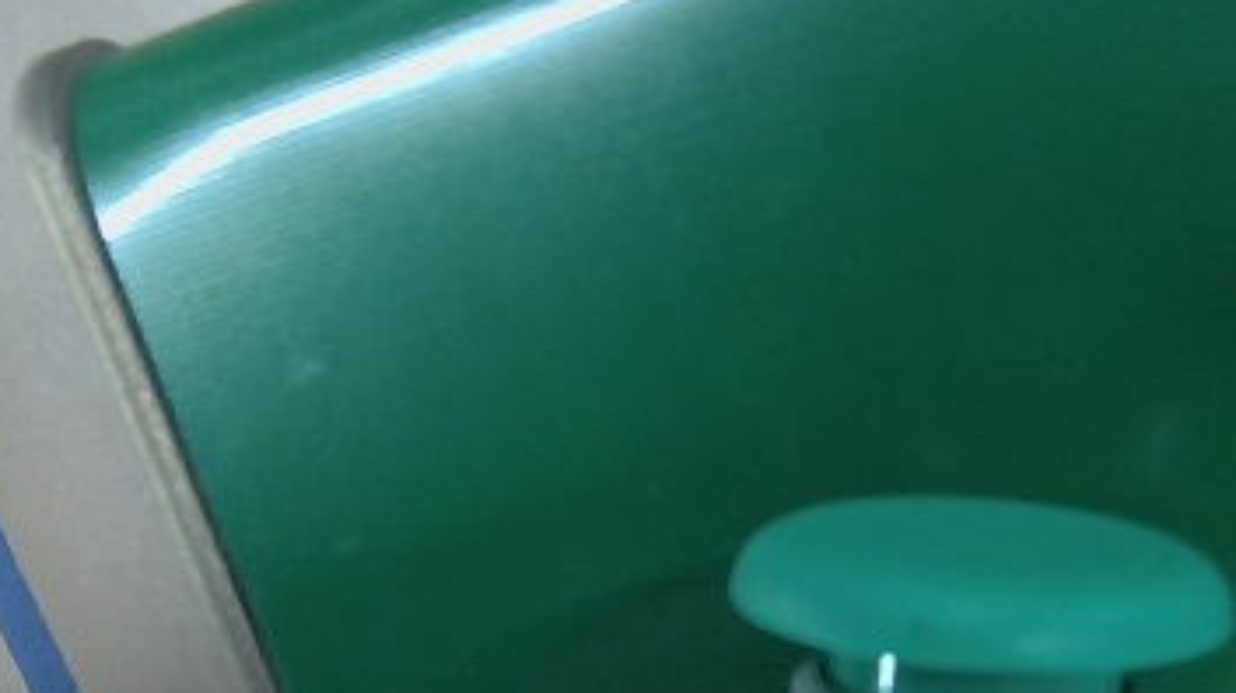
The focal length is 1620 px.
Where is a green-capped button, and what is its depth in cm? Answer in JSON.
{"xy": [985, 614], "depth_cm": 13.1}
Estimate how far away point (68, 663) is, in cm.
28.1
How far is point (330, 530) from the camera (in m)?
0.176
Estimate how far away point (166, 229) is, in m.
0.169
